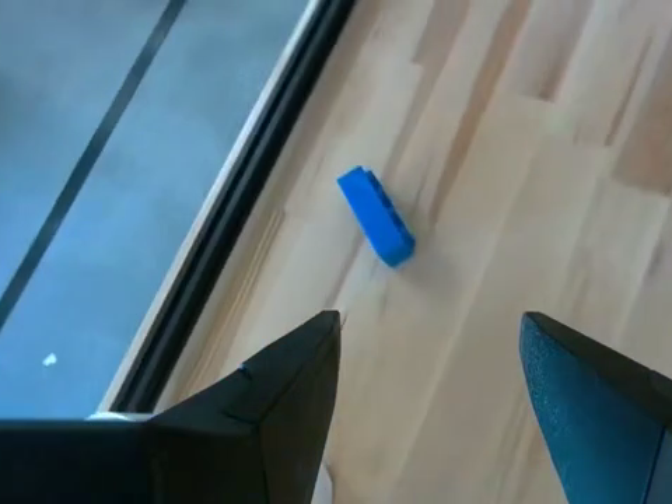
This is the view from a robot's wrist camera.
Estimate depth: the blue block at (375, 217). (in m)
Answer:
approx. 0.293 metres
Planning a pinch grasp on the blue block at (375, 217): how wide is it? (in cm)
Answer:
approx. 2.6 centimetres
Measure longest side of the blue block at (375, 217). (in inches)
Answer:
approx. 2.8 inches
